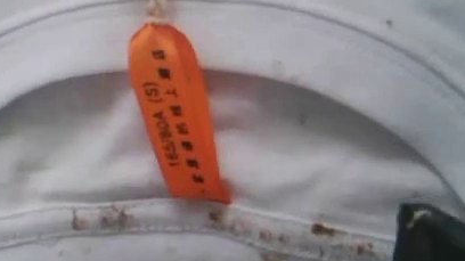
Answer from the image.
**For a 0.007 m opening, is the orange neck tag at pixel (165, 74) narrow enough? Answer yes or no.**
no

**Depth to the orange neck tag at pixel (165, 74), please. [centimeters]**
About 13.7 cm from the camera.

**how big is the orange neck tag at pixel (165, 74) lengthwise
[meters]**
Looks like 0.049 m.

